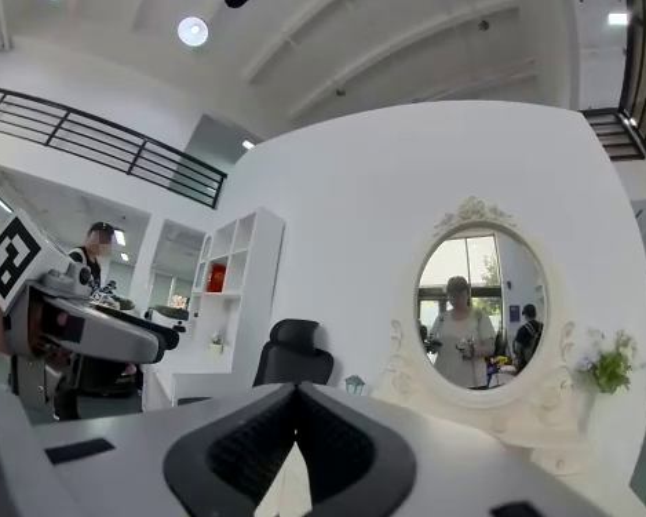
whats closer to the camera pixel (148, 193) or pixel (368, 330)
Pixel (368, 330)
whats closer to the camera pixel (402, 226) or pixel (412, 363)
Pixel (412, 363)
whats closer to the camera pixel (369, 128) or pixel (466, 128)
Pixel (466, 128)
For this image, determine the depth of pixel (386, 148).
~46.0 in
